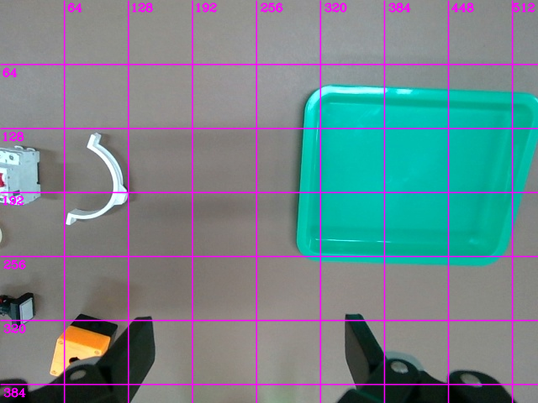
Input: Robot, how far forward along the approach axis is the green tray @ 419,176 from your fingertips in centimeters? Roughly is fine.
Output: About 34 cm.
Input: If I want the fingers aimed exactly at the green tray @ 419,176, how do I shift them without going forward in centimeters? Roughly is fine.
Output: 24 cm right and 6 cm up.
